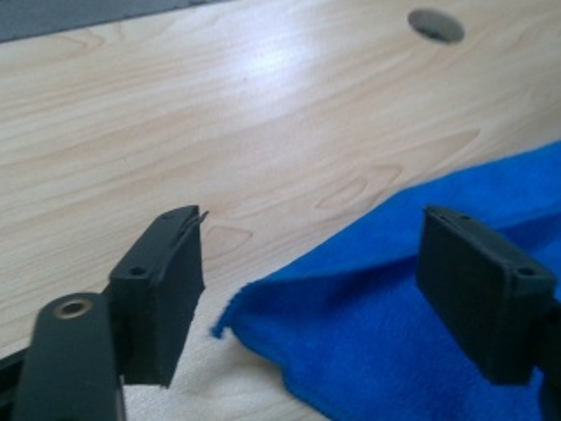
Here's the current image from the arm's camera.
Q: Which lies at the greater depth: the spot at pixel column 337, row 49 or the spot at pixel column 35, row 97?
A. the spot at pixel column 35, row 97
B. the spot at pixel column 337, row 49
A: B
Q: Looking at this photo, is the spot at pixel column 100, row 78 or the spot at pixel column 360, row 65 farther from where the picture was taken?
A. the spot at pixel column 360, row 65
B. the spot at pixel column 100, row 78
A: A
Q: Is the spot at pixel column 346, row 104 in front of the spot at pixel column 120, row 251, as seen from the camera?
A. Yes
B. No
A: B
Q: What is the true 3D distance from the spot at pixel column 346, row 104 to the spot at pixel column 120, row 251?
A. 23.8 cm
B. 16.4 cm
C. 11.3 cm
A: B
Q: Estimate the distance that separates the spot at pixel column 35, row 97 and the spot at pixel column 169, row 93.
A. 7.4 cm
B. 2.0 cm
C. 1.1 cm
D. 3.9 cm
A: A
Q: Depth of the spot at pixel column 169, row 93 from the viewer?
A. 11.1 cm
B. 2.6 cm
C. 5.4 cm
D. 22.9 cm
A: D
